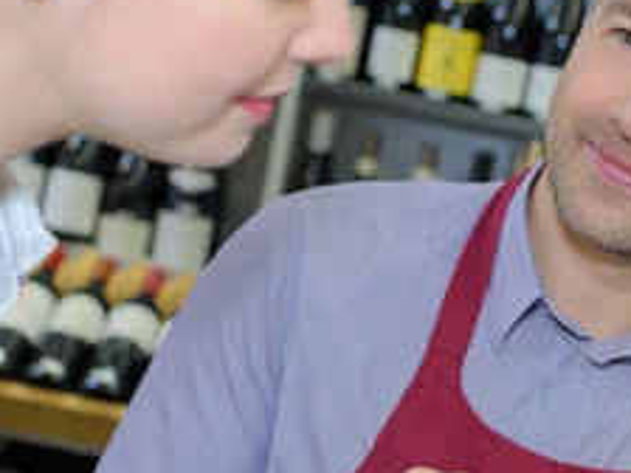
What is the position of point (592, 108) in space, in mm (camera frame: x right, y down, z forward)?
(237, -110, 1525)

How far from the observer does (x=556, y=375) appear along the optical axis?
1543 mm

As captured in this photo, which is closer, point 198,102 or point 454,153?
point 198,102

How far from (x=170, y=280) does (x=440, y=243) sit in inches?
73.5

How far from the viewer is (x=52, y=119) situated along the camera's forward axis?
0.96 meters

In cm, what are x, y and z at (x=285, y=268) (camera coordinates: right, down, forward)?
(-2, 3, 154)

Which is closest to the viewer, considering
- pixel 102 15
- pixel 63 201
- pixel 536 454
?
pixel 102 15

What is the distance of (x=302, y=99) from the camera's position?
3.72 meters

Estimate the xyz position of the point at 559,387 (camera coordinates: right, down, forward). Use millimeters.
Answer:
(211, 131, 1541)

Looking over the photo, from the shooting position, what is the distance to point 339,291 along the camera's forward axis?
5.02 ft

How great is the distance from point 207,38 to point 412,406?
25.3 inches

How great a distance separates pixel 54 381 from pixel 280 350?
175 centimetres

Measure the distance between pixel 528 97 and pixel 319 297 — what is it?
2.14 metres

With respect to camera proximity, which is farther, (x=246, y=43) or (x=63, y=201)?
(x=63, y=201)

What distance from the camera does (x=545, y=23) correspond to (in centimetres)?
385

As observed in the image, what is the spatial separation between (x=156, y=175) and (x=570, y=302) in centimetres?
232

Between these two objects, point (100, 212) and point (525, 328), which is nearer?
point (525, 328)

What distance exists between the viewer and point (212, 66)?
91 cm

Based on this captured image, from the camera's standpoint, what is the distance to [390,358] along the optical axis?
4.97ft

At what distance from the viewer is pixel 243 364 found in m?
1.51

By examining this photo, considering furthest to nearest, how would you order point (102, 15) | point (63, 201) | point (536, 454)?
1. point (63, 201)
2. point (536, 454)
3. point (102, 15)

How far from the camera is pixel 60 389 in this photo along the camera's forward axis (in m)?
3.23

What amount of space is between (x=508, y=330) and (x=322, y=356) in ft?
0.54
